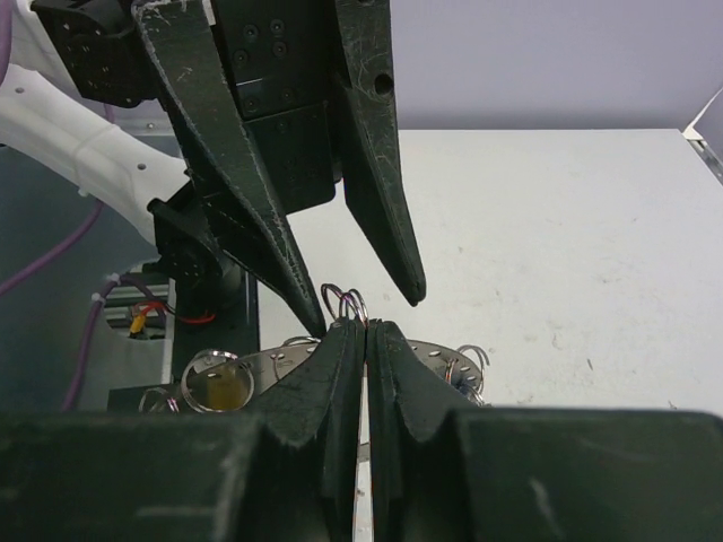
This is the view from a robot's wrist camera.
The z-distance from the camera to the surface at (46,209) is 22 in.
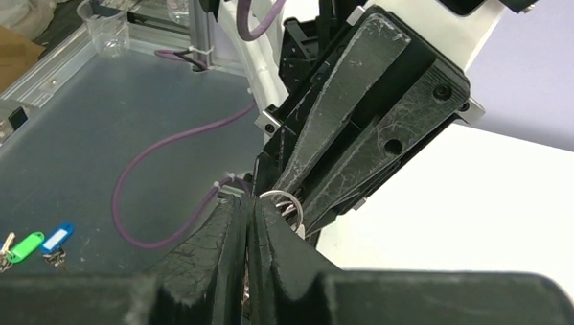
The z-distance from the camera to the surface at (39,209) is 21 in.
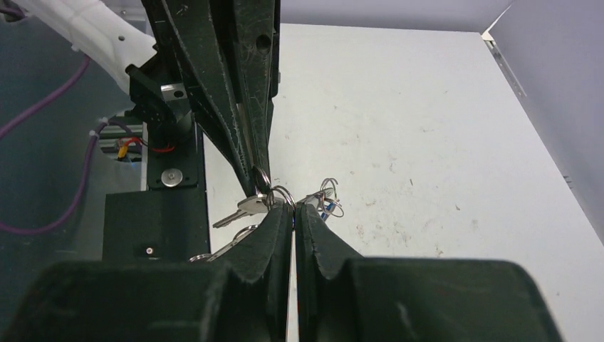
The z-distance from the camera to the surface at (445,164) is 23 in.
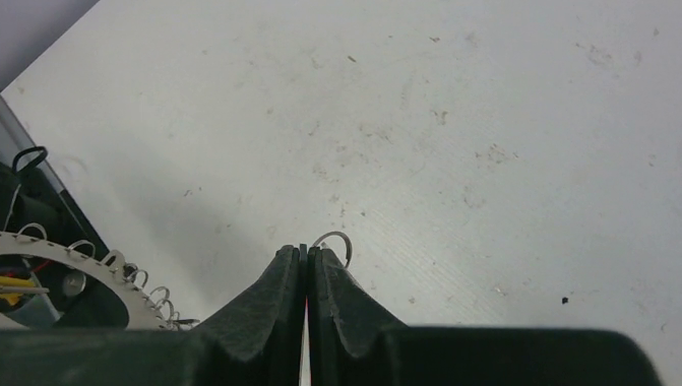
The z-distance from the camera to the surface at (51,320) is 18 in.
